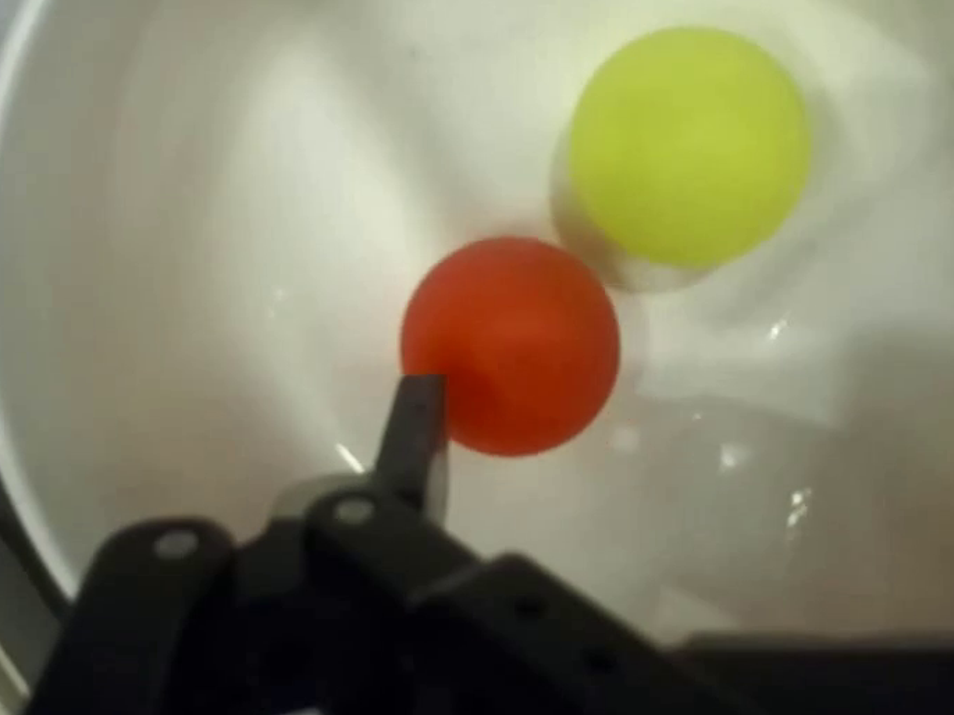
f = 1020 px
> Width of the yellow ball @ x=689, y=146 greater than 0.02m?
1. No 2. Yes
2. Yes
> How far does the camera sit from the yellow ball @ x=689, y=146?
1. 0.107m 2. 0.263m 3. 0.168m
3. 0.168m
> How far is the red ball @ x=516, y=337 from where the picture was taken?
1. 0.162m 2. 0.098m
1. 0.162m
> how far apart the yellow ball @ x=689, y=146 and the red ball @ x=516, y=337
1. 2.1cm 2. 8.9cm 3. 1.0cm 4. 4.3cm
4. 4.3cm
